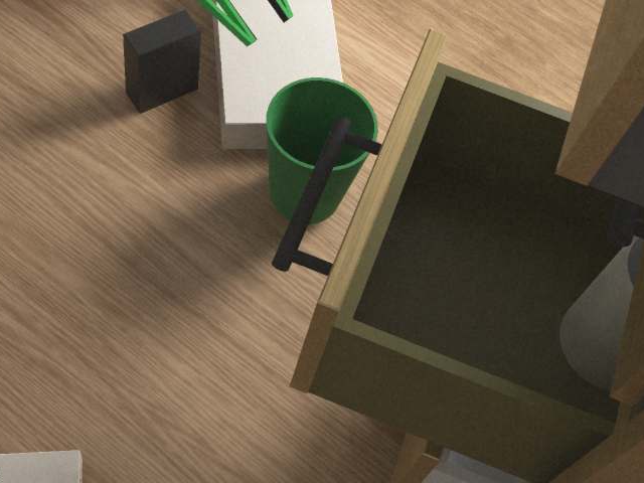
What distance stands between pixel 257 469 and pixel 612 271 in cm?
31.7

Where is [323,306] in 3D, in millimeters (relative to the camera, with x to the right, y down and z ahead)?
(1, 33, 501)

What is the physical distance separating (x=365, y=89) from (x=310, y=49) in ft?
0.23

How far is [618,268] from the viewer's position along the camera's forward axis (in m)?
0.57

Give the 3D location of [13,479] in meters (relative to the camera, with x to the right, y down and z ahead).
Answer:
(-0.218, 0.168, 0.690)

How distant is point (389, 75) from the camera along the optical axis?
946 millimetres

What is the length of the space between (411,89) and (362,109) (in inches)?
8.85

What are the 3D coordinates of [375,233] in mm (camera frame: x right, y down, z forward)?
(30, -4, 551)

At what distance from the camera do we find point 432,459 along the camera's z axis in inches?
24.53

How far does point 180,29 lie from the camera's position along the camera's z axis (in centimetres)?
83.1

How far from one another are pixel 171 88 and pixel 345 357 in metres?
0.41

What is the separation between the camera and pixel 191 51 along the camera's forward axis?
2.794 ft

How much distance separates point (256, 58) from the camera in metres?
0.88

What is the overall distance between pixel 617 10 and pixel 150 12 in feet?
2.16

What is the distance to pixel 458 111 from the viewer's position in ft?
2.09

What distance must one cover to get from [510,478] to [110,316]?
0.34 metres

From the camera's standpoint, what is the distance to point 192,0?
3.138 feet

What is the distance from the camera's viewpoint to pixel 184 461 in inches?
29.16
